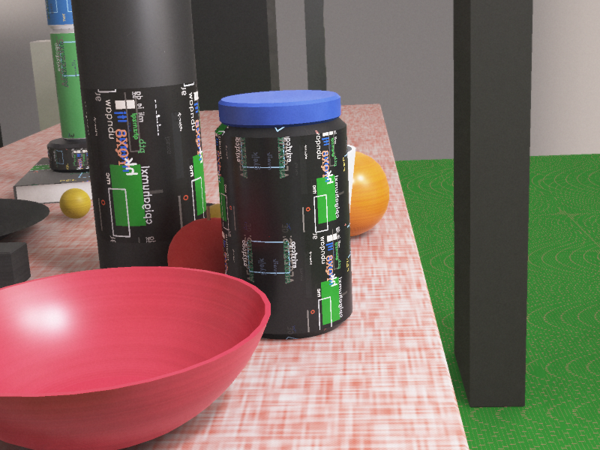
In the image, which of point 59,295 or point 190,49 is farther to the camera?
point 190,49

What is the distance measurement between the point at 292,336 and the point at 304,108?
5.70 inches

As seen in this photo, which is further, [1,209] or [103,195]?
[1,209]

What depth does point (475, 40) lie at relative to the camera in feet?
5.842

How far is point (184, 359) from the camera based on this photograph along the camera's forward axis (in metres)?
0.502

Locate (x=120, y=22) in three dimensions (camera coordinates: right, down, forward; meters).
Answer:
(-0.126, -0.142, 0.608)

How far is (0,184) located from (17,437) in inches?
31.11

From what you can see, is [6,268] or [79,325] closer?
[79,325]

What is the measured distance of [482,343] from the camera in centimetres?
194.5

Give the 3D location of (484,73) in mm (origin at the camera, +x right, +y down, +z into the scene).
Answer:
(383, -314, 1797)

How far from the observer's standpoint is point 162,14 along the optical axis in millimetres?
616

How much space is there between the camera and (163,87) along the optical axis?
626mm

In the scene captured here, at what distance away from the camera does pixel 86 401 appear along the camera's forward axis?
366mm

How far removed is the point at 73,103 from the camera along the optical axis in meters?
1.034

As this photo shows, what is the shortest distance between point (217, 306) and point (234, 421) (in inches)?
3.26

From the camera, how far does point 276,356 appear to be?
0.528 metres

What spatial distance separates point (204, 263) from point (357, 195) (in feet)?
0.636
